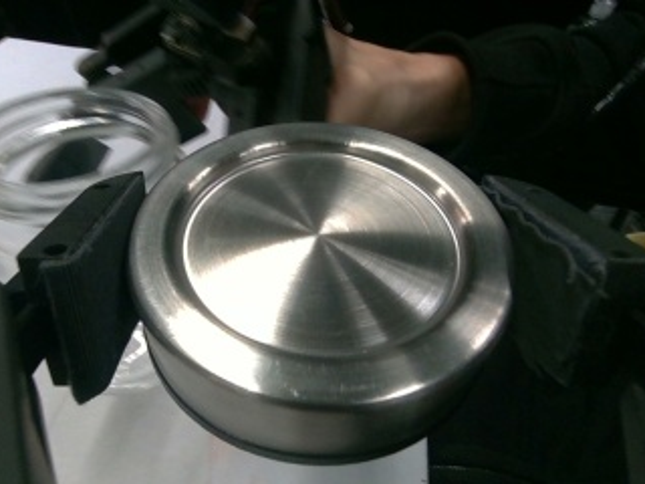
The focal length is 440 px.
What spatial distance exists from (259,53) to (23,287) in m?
0.11

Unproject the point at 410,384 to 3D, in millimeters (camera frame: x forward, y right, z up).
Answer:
(71, 14, -23)

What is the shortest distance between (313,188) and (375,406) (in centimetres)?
4.9

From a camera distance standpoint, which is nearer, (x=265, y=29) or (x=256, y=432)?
(x=256, y=432)

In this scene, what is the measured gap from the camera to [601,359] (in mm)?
79

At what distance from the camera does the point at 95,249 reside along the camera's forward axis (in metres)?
0.07

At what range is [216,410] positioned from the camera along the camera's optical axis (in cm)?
7.4

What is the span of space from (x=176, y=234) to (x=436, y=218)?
5.4 cm

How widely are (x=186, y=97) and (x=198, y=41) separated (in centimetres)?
2.6

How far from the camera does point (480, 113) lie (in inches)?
9.73

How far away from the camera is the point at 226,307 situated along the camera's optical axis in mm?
78

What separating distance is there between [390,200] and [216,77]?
3.75 inches

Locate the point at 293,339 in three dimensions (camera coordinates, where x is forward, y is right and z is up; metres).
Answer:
(0.075, -0.005, -0.017)

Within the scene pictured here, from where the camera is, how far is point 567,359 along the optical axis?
81 mm

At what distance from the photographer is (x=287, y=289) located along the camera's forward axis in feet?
0.27

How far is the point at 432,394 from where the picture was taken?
71 mm

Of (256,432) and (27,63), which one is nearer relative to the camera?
(256,432)

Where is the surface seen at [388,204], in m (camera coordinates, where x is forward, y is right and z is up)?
(0.097, 0.014, 0.008)

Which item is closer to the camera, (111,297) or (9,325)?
(9,325)

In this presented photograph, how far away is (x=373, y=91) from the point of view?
205 mm

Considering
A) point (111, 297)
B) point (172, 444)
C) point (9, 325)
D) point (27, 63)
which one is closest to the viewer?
point (9, 325)

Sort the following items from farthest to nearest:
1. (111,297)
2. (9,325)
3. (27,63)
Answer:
(27,63), (111,297), (9,325)

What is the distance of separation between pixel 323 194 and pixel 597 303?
0.177 ft
